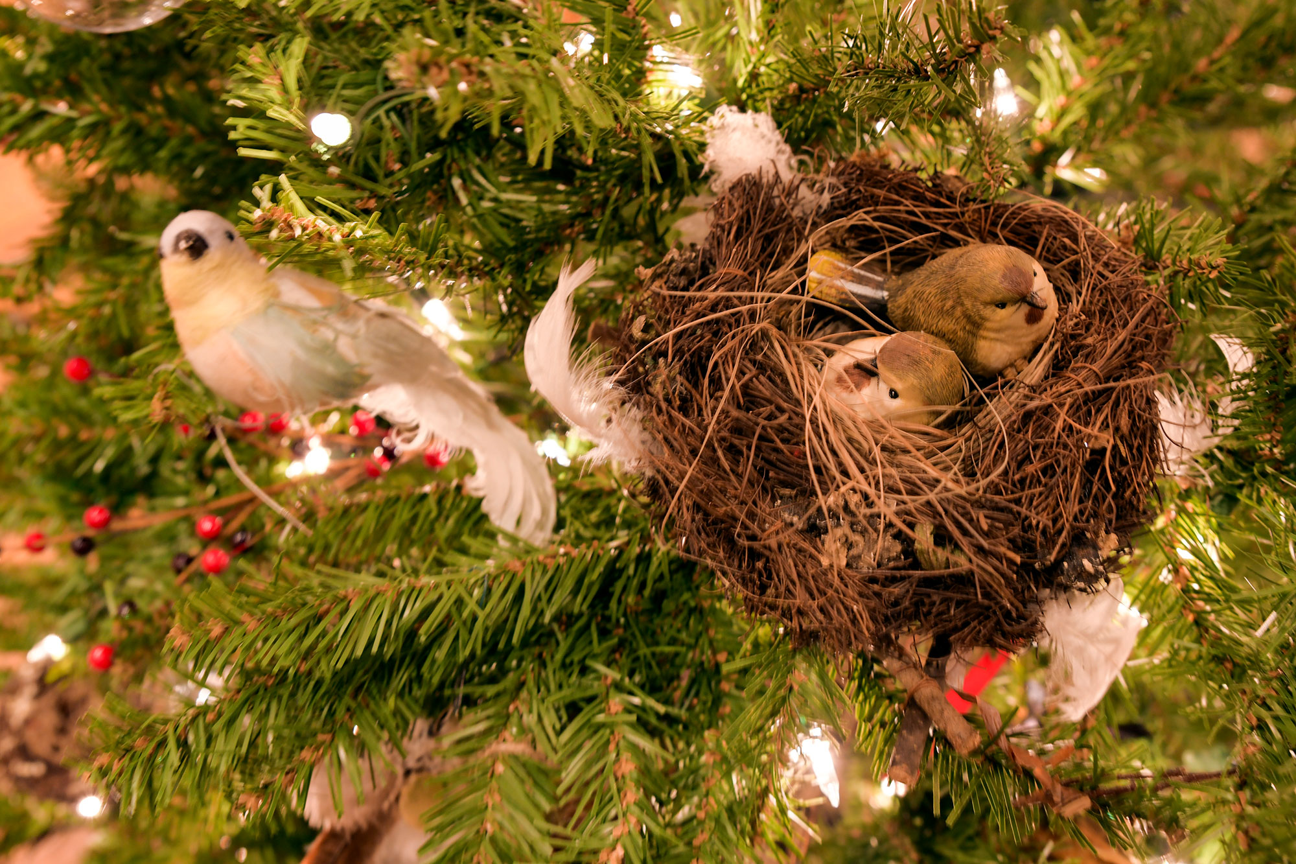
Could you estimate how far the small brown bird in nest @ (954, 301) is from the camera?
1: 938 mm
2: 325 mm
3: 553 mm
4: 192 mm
4
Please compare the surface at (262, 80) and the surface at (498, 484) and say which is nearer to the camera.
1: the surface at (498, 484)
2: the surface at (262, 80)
2
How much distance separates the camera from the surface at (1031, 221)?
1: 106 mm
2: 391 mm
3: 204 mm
3
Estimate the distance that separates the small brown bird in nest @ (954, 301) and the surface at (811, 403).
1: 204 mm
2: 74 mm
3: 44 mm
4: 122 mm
3
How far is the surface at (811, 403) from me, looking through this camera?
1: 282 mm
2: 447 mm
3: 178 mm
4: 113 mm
3
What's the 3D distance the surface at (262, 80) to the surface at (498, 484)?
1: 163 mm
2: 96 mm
2
